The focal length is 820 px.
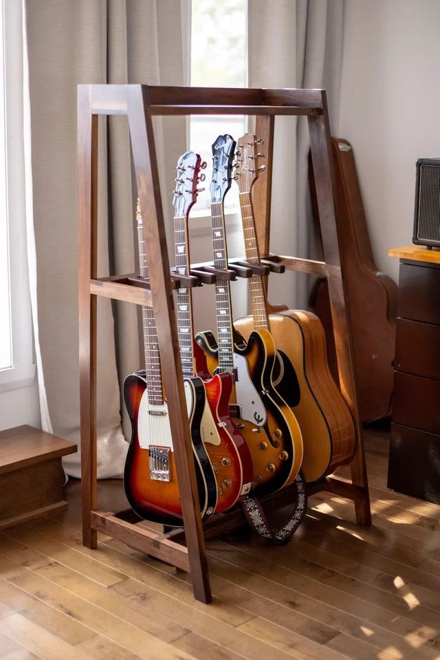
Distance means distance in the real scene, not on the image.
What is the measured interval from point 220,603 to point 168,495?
315 mm

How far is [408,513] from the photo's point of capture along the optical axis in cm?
266

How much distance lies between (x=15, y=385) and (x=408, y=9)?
214 centimetres

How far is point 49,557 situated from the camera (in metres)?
2.36

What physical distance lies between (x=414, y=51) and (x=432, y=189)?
94cm

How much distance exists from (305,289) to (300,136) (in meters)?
0.66

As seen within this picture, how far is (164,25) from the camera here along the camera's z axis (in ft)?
9.43

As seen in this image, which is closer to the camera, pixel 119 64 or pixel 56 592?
pixel 56 592

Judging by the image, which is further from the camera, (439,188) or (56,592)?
(439,188)

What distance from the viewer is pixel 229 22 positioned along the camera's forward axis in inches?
126

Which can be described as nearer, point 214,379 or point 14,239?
point 214,379

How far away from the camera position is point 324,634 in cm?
198

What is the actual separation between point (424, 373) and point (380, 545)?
576 millimetres

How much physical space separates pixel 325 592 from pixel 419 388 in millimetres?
805

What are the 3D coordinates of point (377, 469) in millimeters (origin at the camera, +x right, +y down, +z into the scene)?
(583, 519, 3039)

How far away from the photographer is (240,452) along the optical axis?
227 cm

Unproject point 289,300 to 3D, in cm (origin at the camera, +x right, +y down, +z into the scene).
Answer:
(30, -13, 352)

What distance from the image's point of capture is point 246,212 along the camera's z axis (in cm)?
248

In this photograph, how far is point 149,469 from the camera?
2.27 meters

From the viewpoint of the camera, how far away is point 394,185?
344 centimetres

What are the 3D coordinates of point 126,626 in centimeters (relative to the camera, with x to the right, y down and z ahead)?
(-23, 73, 201)
